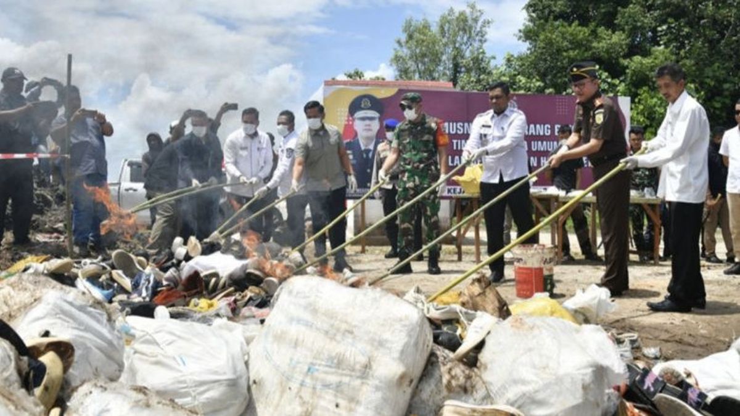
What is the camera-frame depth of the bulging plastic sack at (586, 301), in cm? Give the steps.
Opposite edges: (574, 318), (608, 289)
Actual span across the view ≈ 26.4 cm
Span in pixels = √((608 - 574)² + (318 - 289)²) = 45 px
Focal length ≈ 780 px
Depth = focal length × actual span / span in pixels = 780 × 26.4 / 45 = 457.6 cm
